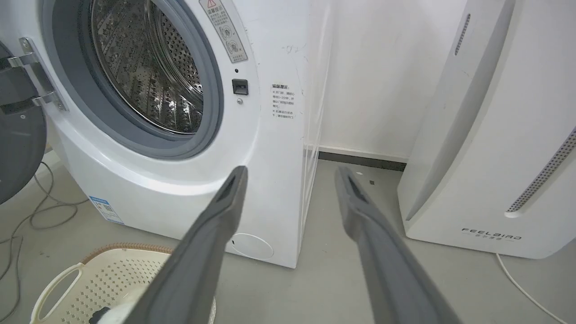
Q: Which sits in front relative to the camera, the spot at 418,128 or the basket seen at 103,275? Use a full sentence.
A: In the comparison between the spot at 418,128 and the basket seen at 103,275, the closer to the camera is the basket seen at 103,275.
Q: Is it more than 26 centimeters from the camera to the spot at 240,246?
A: Yep.
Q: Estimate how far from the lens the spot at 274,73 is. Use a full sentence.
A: The camera sees the spot at 274,73 at a depth of 27.7 centimeters.
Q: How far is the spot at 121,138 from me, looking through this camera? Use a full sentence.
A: Seen from the camera, the spot at 121,138 lies at a depth of 45.6 centimeters.
